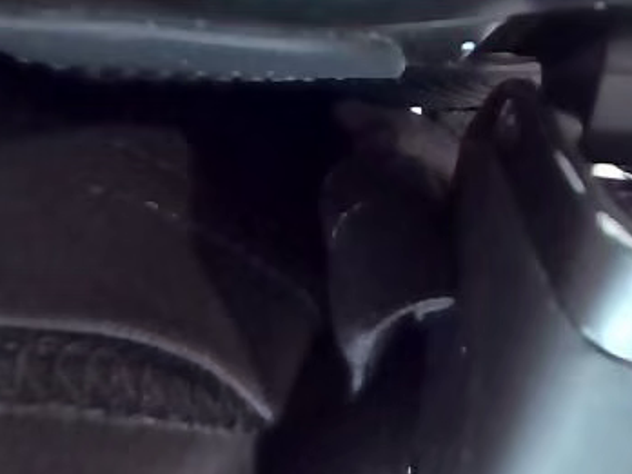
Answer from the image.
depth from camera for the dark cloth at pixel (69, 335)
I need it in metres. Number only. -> 0.068
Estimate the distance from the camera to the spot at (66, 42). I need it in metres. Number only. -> 0.061
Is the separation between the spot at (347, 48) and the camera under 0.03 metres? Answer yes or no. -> No
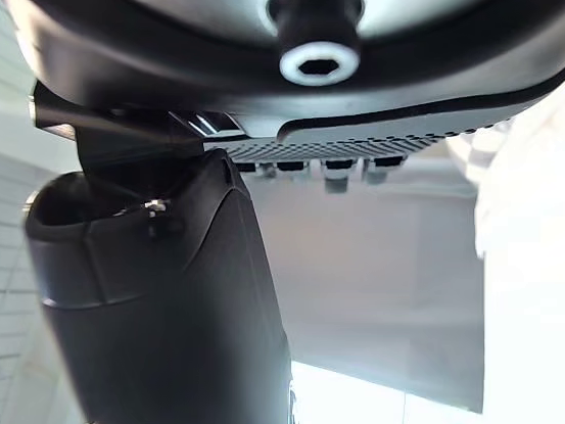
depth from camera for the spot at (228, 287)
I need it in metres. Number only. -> 0.068
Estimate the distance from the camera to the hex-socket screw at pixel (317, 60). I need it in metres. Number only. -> 0.042
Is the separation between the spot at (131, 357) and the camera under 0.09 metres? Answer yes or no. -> Yes
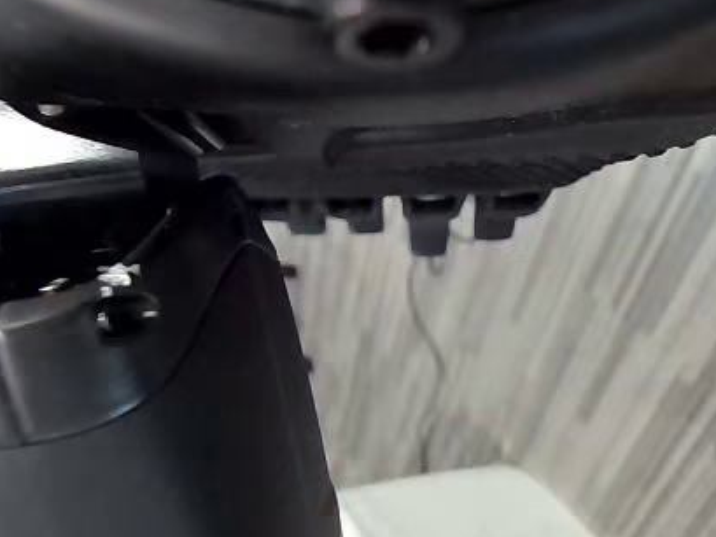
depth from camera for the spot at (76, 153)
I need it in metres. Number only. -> 0.062
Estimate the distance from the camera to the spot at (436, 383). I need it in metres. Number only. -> 1.309
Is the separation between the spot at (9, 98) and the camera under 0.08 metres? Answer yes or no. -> Yes
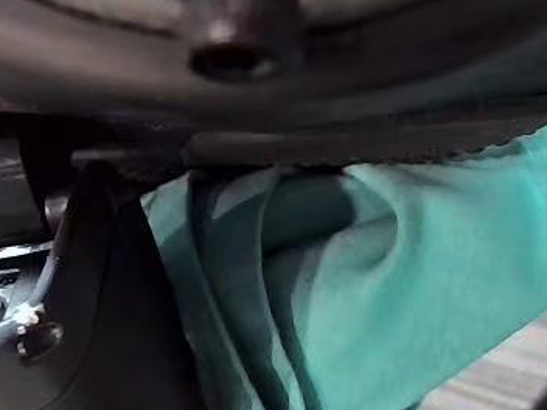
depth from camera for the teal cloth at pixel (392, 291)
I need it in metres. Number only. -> 0.092
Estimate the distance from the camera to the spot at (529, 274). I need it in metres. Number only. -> 0.097
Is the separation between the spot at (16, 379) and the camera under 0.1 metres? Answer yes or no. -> Yes
